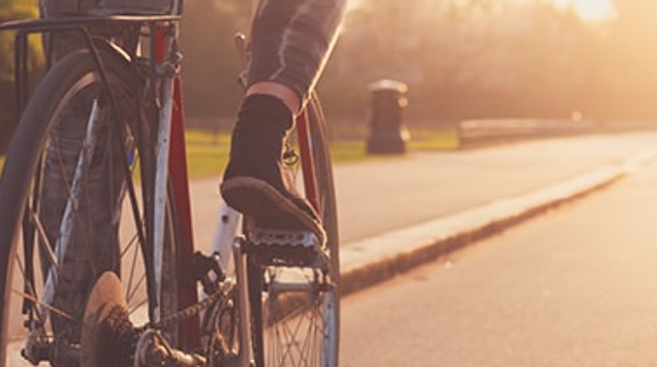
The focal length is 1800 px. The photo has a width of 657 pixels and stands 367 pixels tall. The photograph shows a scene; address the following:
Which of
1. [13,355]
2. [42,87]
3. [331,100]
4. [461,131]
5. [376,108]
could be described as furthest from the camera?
[331,100]

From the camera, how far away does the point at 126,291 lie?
118 inches

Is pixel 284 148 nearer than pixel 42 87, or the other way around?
pixel 42 87

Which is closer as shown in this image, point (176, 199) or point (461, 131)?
point (176, 199)

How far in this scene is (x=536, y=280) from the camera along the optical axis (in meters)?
10.2

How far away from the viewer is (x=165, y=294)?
3173 mm

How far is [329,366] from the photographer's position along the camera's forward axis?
176 inches

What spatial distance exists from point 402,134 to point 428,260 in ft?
70.2

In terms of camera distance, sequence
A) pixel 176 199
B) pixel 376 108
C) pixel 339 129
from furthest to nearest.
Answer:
pixel 339 129 > pixel 376 108 > pixel 176 199

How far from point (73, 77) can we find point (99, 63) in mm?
90

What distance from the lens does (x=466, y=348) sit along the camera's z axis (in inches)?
283

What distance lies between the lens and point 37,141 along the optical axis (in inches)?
102

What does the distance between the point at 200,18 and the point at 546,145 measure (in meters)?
29.7

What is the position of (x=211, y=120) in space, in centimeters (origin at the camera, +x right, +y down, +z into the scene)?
(-336, -180, 5158)

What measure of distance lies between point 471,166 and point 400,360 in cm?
2062

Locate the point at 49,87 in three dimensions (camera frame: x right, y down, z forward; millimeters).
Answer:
(-415, -142, 2661)

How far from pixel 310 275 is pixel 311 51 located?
3.06 feet

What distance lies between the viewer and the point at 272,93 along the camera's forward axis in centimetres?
334

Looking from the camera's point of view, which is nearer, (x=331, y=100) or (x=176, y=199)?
(x=176, y=199)

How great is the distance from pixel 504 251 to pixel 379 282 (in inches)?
104

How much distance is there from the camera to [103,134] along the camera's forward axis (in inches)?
116

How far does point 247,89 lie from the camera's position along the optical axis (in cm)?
340

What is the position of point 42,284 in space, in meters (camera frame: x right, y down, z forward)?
(-0.45, 0.16, 2.81)
